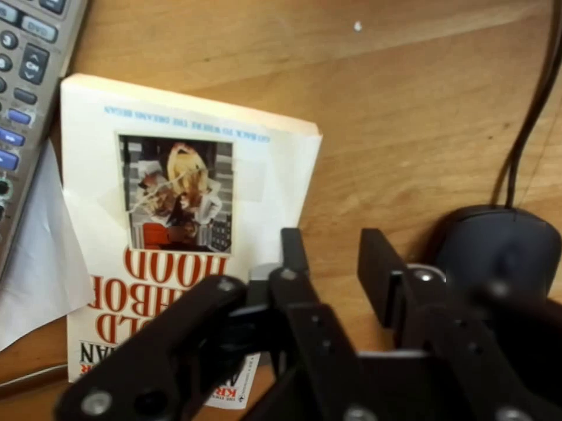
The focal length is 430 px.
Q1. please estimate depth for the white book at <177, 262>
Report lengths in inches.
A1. 8.0 inches

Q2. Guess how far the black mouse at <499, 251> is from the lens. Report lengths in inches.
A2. 8.0 inches

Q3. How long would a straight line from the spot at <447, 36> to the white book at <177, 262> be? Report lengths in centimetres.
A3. 15.1 centimetres

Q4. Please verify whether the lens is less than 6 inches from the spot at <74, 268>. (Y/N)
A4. N

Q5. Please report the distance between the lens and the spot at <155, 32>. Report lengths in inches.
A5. 6.7 inches

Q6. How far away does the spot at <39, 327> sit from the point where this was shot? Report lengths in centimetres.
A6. 24.9 centimetres

